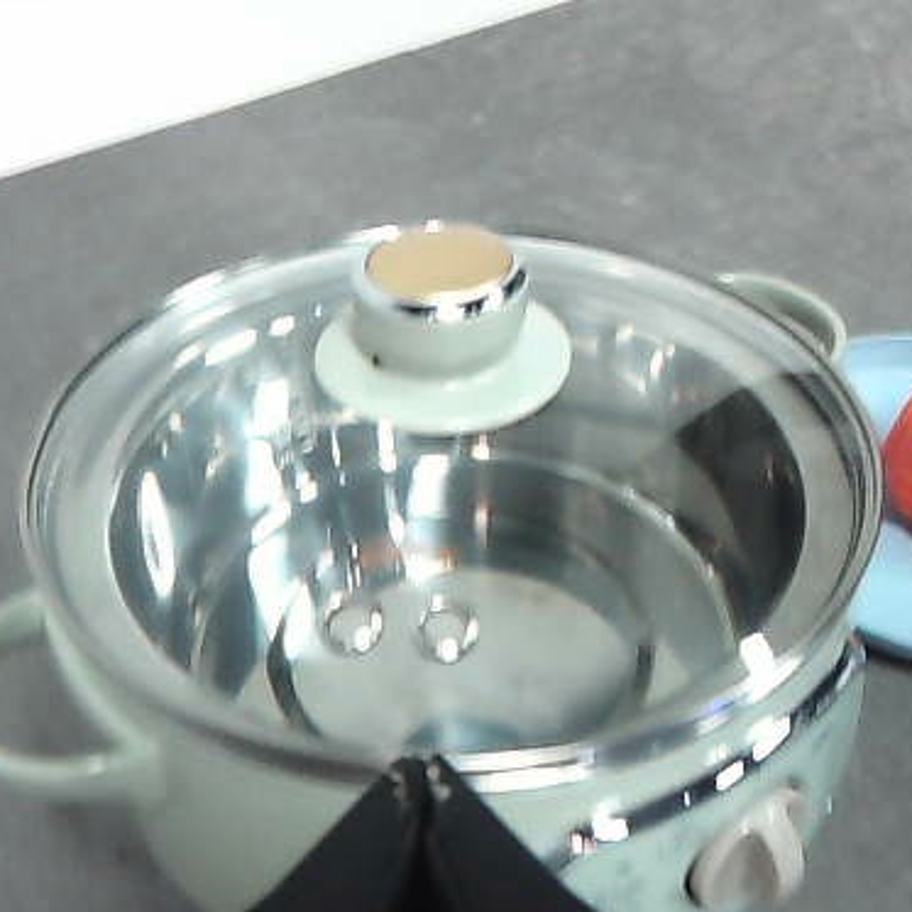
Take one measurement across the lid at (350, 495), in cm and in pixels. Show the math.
Physical span ≈ 23.0 cm
Edges: (30, 489), (879, 505)
Apparent span = sqrt((879 - 30)^2 + (505 - 489)^2) = 849 px
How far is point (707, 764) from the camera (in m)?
0.254
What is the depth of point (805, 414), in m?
0.319
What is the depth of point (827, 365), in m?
0.325
